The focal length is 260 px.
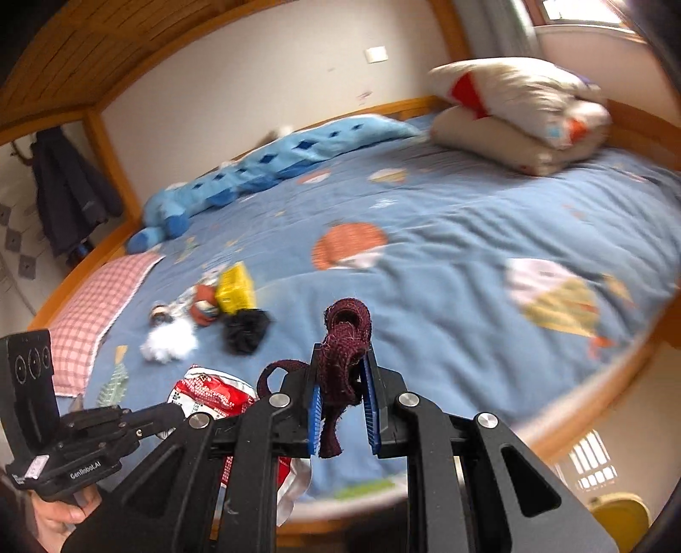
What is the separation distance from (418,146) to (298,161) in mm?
504

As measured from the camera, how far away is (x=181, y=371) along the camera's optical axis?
1.070 ft

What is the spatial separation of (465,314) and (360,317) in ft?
0.616

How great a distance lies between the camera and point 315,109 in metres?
1.085

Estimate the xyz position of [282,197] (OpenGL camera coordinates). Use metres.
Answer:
(-0.196, 0.312, -0.869)

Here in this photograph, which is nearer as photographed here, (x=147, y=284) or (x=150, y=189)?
(x=147, y=284)

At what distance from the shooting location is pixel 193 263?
2.228ft

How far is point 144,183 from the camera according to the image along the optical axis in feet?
3.572

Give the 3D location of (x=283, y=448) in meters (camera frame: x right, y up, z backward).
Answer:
(-0.016, -0.047, -0.064)

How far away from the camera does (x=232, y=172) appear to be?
3.449 ft

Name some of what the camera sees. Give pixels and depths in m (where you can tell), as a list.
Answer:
- blue plush [264,166]: 1.028 m
- dark maroon knitted string [343,345]
- yellow round bin [622,519]

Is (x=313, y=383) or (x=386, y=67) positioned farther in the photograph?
(x=386, y=67)

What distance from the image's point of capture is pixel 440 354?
0.237m

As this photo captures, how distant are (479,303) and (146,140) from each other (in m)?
1.611

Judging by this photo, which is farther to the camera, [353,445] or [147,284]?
[147,284]

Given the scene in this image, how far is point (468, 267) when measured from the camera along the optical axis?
0.997 ft

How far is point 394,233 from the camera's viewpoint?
0.426 meters

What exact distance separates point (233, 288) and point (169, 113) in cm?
130.3
